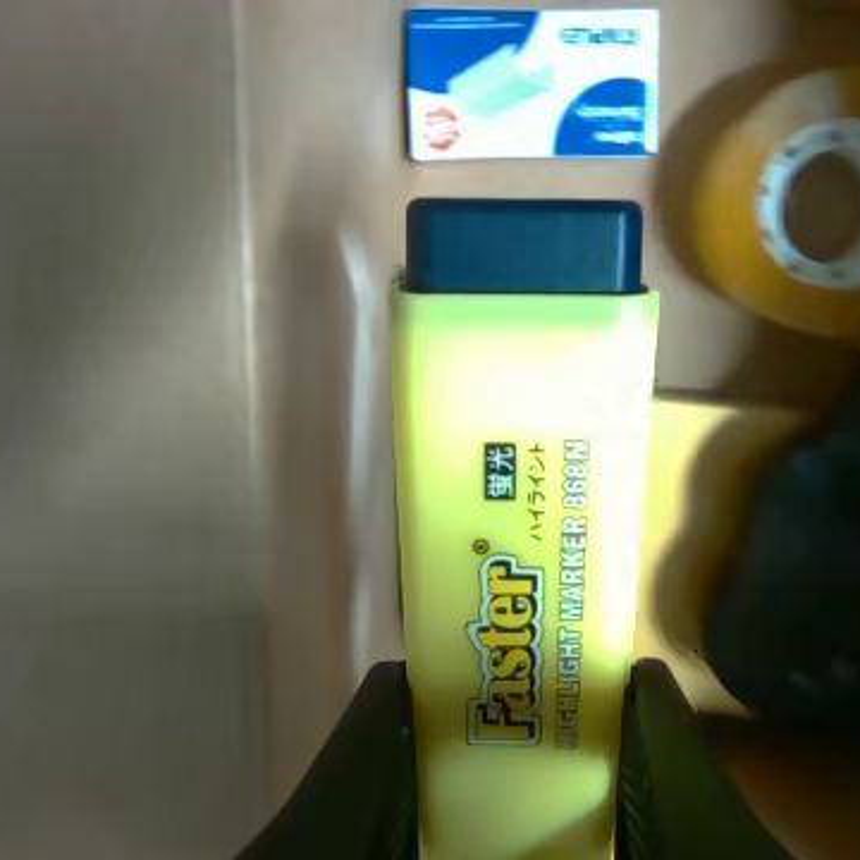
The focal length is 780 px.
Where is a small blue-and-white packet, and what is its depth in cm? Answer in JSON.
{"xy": [531, 48], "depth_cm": 17.5}
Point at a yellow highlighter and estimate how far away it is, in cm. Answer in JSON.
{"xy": [526, 478], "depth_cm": 7.3}
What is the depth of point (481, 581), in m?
0.076
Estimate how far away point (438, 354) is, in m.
0.070
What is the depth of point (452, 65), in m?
0.177
